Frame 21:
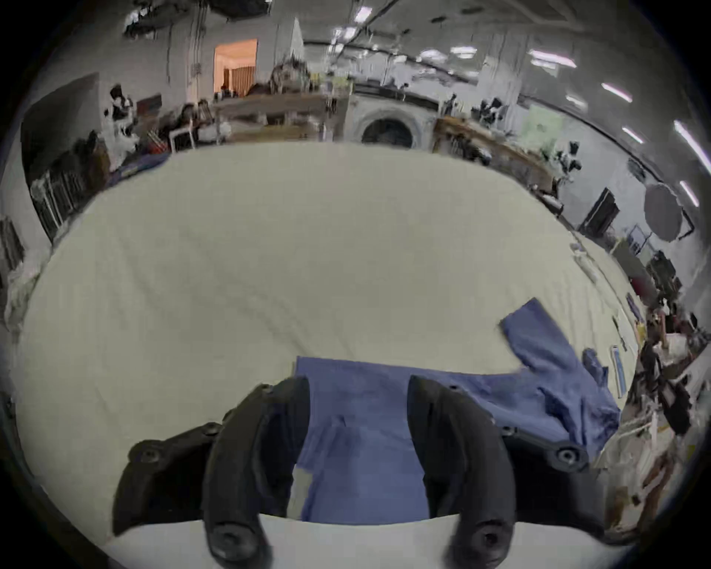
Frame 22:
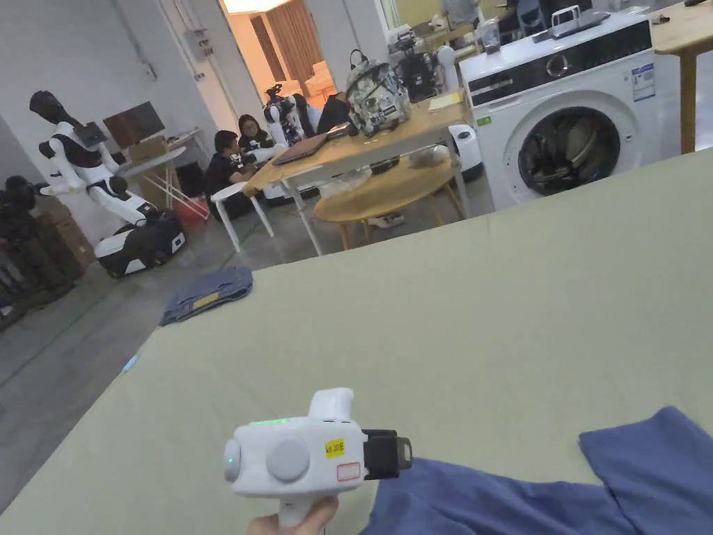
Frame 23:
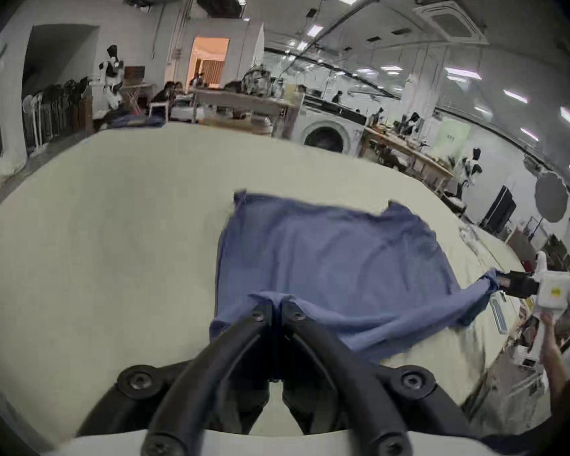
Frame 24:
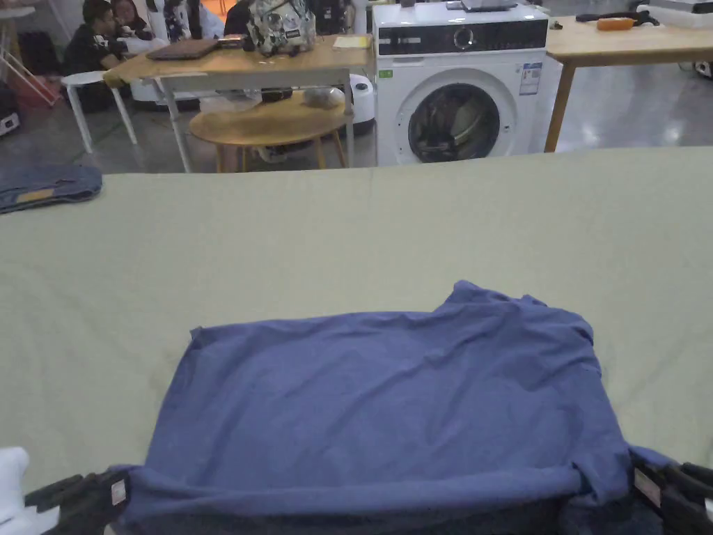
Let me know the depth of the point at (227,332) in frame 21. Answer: The point at (227,332) in frame 21 sits about 18.3 centimetres away.
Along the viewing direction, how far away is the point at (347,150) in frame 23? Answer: That's 154.1 centimetres.
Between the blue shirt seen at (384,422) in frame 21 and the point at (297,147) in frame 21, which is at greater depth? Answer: Looks like the point at (297,147) in frame 21.
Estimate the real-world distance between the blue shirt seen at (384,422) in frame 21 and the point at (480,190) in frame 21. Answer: Around 71.8 centimetres, point to point.
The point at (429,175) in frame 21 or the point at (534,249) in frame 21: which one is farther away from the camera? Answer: Looks like the point at (429,175) in frame 21.
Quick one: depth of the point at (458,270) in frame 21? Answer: It's 30.3 centimetres away.
